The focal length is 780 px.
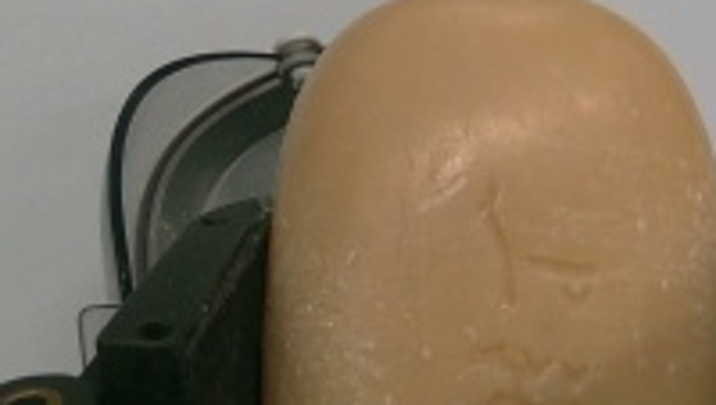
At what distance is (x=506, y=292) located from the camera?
0.077 m

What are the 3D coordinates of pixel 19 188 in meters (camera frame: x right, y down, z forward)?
(-0.081, -0.003, 0.194)

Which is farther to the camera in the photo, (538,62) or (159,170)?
(159,170)

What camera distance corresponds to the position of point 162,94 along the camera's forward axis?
0.451 feet

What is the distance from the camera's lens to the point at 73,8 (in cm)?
22.1

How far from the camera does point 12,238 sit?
188 millimetres

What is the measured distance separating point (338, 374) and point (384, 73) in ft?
0.114

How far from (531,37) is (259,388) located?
0.169ft

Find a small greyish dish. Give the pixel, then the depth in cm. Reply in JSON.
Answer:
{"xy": [202, 155], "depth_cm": 15.9}

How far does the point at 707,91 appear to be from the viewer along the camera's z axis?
211 millimetres

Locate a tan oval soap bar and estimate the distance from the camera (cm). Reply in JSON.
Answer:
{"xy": [502, 317], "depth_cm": 7.6}

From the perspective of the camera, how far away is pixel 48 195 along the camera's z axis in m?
0.193

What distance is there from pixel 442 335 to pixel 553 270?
0.043ft

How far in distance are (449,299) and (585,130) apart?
2.5 centimetres

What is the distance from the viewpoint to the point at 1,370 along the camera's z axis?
0.568 feet

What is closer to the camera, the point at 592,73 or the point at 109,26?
the point at 592,73

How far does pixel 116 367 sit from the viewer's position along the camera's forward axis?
0.228 ft

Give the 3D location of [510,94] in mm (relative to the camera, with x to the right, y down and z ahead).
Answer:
(17, -12, 86)

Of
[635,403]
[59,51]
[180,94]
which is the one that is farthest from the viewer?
[59,51]
